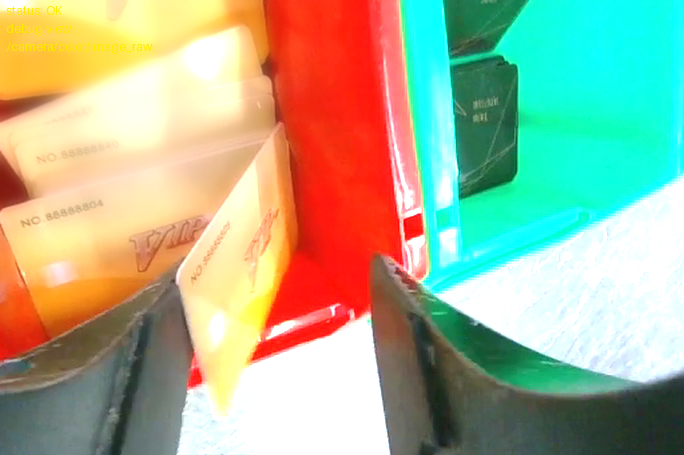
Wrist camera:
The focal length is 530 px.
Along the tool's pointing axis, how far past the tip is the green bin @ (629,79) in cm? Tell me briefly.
Roughly 7.8 cm.
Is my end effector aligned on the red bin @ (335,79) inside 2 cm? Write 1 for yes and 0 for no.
0
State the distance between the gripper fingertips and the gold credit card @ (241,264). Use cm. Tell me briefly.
Approximately 1.3 cm.
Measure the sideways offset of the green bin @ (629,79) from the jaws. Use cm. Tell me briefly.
Around 13.0 cm to the right.
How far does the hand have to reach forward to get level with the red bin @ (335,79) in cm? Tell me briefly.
That'd be 4.1 cm.
